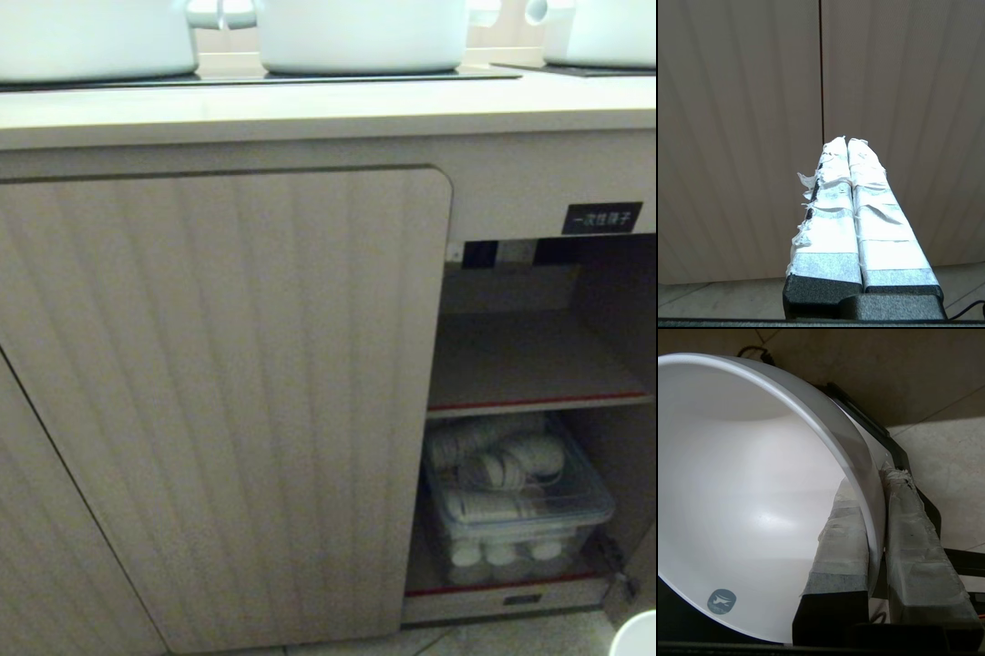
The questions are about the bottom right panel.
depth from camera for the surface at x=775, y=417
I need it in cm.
12.7 cm
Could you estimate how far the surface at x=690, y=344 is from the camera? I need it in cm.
77.6 cm
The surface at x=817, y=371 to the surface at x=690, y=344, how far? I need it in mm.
349 mm
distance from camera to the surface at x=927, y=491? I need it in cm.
69.6 cm
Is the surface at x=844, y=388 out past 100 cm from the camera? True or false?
false
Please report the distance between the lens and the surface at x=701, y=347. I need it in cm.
76.1 cm
